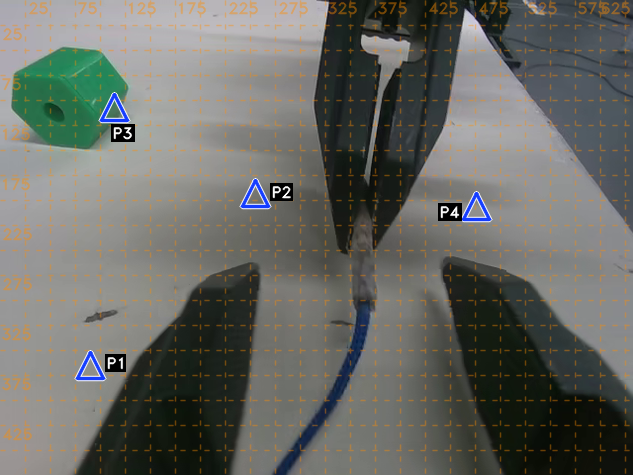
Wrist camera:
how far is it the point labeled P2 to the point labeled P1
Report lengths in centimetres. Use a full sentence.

A string stretched from the point labeled P2 to the point labeled P1 would measure 7.3 centimeters.

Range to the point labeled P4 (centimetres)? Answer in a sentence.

The camera's distance to the point labeled P4 comes out to 14.1 centimeters.

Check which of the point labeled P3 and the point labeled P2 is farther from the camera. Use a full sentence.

Comparing how far the point labeled P3 and the point labeled P2 are from the camera, the farther is the point labeled P3.

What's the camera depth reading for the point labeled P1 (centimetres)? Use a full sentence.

Looking through the camera, the point labeled P1 is about 9.0 centimeters away.

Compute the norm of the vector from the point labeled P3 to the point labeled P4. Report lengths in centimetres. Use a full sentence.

The distance from the point labeled P3 to the point labeled P4 is 15.0 centimeters.

